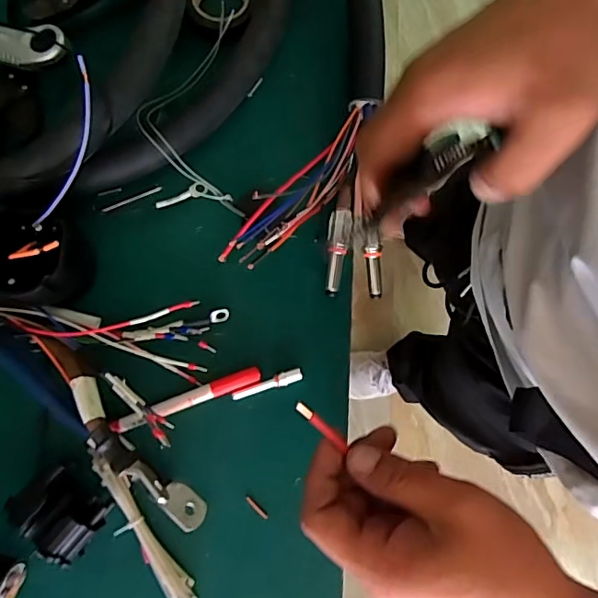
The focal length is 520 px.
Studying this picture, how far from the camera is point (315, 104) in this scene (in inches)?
18.70

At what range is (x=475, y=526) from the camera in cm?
24.2

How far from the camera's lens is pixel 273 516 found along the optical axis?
412mm

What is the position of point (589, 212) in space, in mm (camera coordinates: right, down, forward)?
(144, -44, 259)

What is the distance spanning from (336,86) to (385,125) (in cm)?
27.4

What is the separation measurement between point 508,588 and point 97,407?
272 mm

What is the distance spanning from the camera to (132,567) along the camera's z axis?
409 millimetres

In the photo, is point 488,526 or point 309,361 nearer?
point 488,526

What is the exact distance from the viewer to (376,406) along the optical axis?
1.25m

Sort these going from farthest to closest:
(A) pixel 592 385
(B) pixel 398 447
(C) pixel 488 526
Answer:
(B) pixel 398 447
(A) pixel 592 385
(C) pixel 488 526

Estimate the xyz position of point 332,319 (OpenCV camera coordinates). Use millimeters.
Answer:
(27, 16, 426)

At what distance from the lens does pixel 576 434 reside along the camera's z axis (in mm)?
321

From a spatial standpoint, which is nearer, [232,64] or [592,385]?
[592,385]

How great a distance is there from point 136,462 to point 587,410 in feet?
0.95

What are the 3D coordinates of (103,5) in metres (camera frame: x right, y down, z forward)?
(-0.174, -0.261, 0.436)

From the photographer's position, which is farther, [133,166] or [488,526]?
[133,166]

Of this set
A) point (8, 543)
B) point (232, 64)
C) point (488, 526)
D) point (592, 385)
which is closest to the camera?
point (488, 526)

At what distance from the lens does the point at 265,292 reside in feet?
1.42

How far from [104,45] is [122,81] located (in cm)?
3.8

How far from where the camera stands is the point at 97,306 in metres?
0.42

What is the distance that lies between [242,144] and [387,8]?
1.16 metres

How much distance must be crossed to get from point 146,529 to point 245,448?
0.301 feet

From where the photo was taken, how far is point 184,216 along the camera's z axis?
440 millimetres
